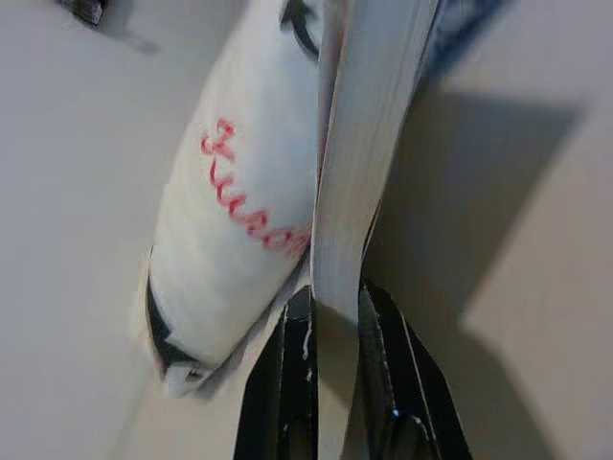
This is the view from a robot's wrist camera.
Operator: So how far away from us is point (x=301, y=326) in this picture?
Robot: 8.4 cm.
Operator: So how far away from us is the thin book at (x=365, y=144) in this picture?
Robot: 8.7 cm.
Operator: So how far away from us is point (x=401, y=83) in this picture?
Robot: 8.3 cm.
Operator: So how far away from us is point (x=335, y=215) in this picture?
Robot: 9.3 cm.
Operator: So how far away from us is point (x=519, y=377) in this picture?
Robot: 9.0 cm.
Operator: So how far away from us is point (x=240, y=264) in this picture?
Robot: 26.3 cm.
